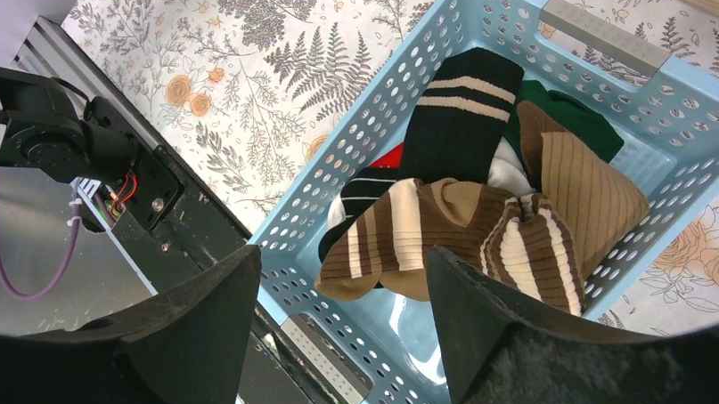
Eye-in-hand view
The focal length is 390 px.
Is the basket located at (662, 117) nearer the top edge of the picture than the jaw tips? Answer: Yes.
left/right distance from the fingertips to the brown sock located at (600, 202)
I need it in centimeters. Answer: Roughly 16.1 centimetres right.
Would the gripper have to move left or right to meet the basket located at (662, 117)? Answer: I'd say right.
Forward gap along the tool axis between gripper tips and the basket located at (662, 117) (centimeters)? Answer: 12.9 centimetres ahead.
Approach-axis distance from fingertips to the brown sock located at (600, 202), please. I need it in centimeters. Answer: 7.4 centimetres forward.
